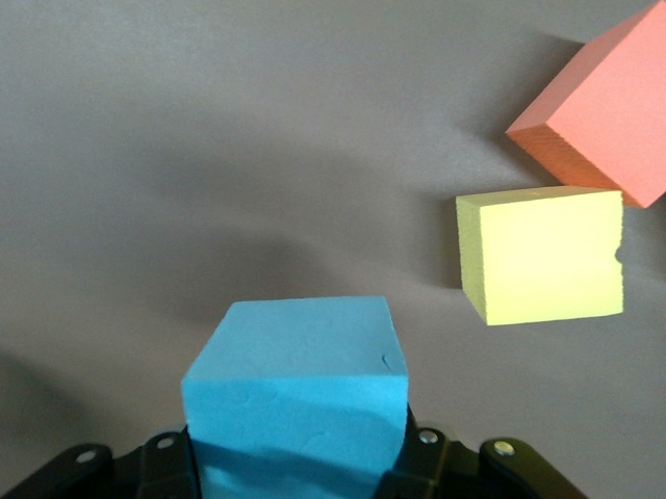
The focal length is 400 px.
Q: Please determine whether the spot at (196, 437) is closer to the camera than the spot at (602, 122).
Options: No | Yes
A: Yes
Q: Please verify whether the lens is less than 70 mm from the spot at (357, 481).
Options: Yes | No
A: No
Q: Give me the range from the camera to the spot at (179, 221).
Options: 122 mm | 261 mm
A: 261 mm
Q: Is it more than 480 mm from the camera to the spot at (606, 378)?
Options: Yes | No
A: No
Q: I want to know how far the spot at (443, 436) is from the camera.
Options: 67 mm | 40 mm | 114 mm
A: 114 mm
Q: the depth at the spot at (372, 352)?
Options: 70 mm | 112 mm | 179 mm
A: 112 mm
